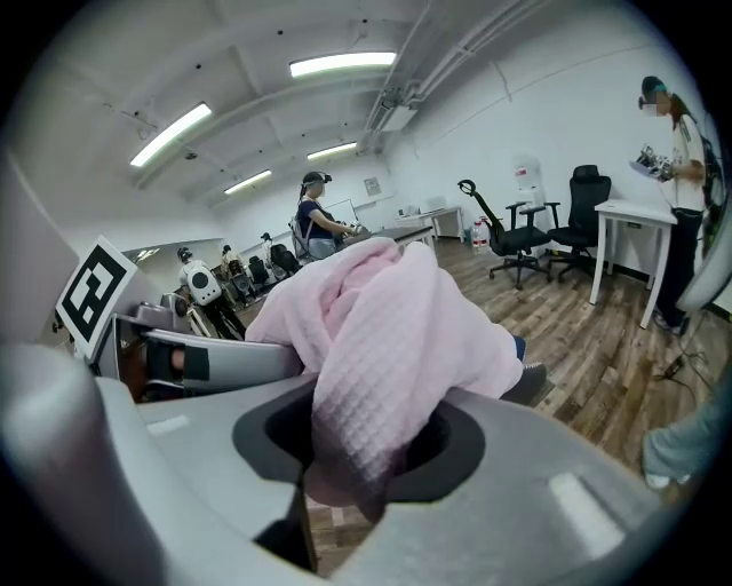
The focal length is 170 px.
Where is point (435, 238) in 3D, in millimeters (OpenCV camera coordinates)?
(1755, -1275, 3999)

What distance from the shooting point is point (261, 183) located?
407.7 cm

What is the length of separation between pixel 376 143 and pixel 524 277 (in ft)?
16.760

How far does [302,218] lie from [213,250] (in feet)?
14.851

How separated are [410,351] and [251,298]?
521.4cm

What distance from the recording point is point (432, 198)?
9.202ft

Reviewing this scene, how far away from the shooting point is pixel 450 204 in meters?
3.040

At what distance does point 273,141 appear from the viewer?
2858 mm

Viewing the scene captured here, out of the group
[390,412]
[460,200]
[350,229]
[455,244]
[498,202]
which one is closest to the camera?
[390,412]

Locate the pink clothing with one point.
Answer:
[390, 333]

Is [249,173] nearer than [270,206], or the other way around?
[249,173]

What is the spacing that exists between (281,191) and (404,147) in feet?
11.511

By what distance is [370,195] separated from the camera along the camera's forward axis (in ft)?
15.788

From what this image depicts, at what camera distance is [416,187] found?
150.59 inches

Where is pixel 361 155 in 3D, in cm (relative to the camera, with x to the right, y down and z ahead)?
(-6.3, -405.3, 441.4)

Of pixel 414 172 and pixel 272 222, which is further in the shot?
pixel 272 222

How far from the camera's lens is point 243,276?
375.9cm

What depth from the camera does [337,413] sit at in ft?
0.227
